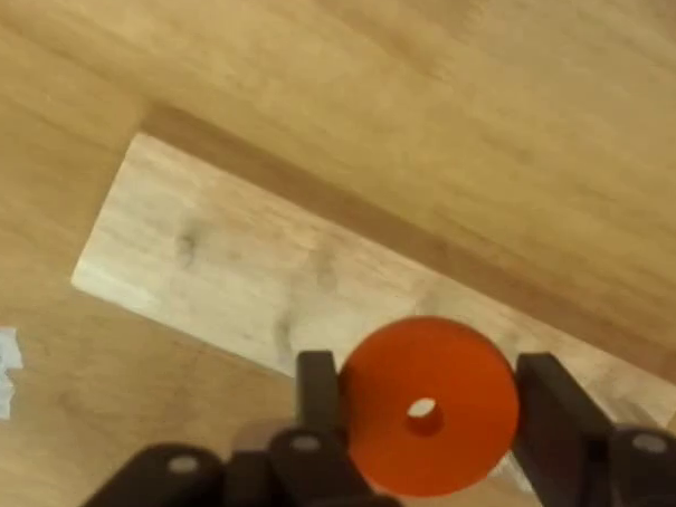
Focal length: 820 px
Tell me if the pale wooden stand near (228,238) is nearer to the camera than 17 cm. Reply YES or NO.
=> NO
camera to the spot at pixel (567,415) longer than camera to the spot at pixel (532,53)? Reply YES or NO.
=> NO
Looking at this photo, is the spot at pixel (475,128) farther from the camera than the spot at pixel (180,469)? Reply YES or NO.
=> YES
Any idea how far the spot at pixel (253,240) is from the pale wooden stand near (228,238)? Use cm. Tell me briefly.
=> About 0.8 cm.
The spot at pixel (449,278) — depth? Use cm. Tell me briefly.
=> Close to 27.6 cm.
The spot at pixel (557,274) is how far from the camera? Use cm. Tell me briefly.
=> Somewhere near 29.2 cm.
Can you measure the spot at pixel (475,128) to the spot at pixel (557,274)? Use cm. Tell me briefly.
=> Just about 6.2 cm.
